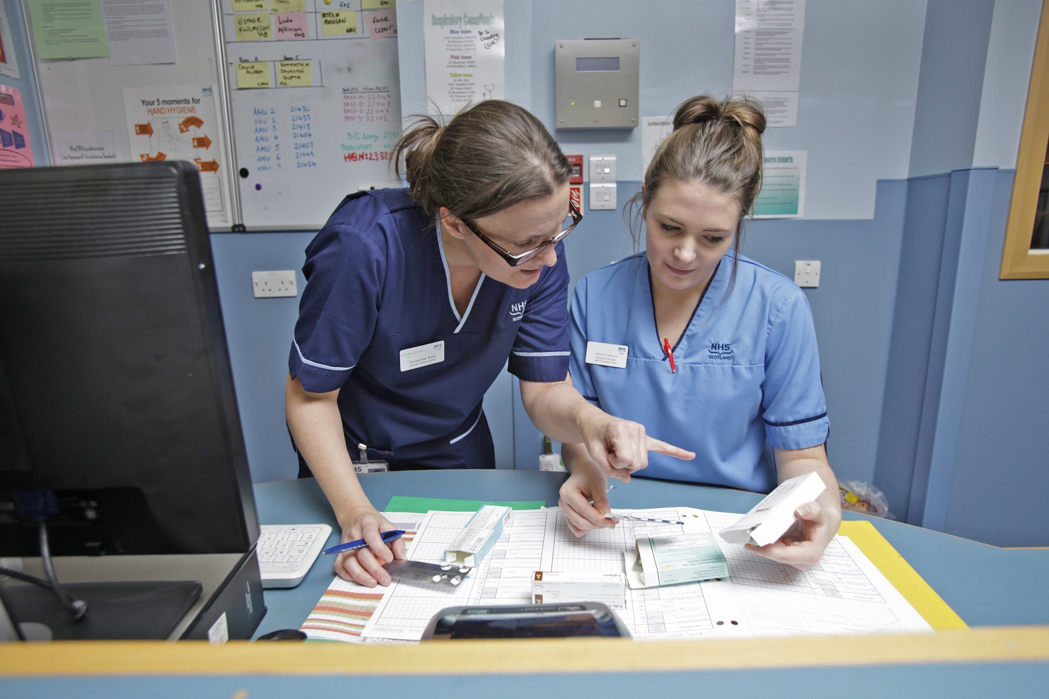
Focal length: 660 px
Query: Which is the more distant of the medicine box located at x=774, y=512 and the spot at x=89, y=452?
Result: The medicine box located at x=774, y=512
Query: distance from camera to the woman's eyeglasses? (in millimeters)
Result: Approx. 766 mm
Query: hey which is further back, the spot at x=698, y=398 or the spot at x=316, y=421
Result: The spot at x=698, y=398
Query: If I'm looking through this camera, how far away is the spot at x=609, y=377? (in millimeters)
Result: Approx. 999 mm
Query: Measure the woman's eyeglasses located at x=531, y=253 to the medicine box located at x=774, y=512, straight line. (in millimeters)
Result: Approx. 377 mm
